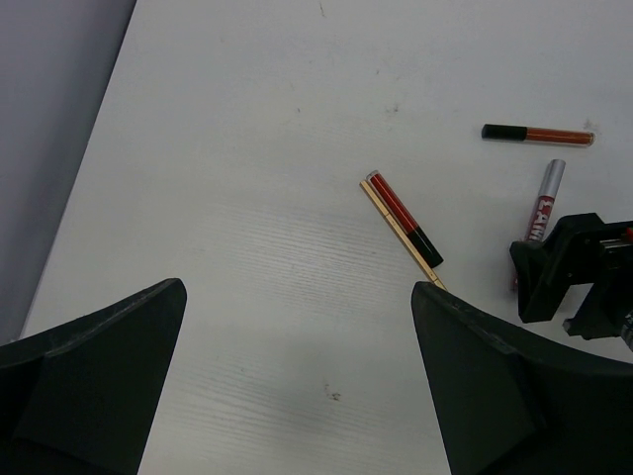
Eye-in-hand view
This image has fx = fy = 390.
the tan pencil lateral displacement from the gripper axis: 0.106 m right
forward gap from the fingertips along the approach axis to the tan pencil: 0.121 m
